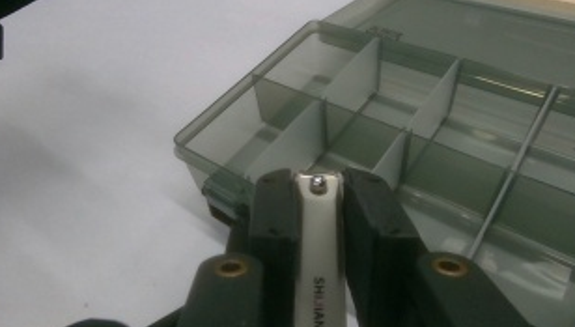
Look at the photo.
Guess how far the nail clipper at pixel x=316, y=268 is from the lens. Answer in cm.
8.7 centimeters.
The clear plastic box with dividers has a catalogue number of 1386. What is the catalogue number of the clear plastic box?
The clear plastic box's catalogue number is 1386.
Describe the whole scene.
A dark gripper holds a silver nail clipper between its two fingers at the bottom of the view. Beyond it, a clear, greenish plastic box with dividers sits open on a plain white surface.
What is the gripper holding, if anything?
A silver nail clipper
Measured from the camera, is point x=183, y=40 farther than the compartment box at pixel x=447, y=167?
Yep.
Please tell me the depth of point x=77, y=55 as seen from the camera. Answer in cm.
35.3 centimeters.
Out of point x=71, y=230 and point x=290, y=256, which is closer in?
Point x=290, y=256.
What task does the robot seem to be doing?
It seems to be putting a nail clipper into a clear compartment box, or taking it out.
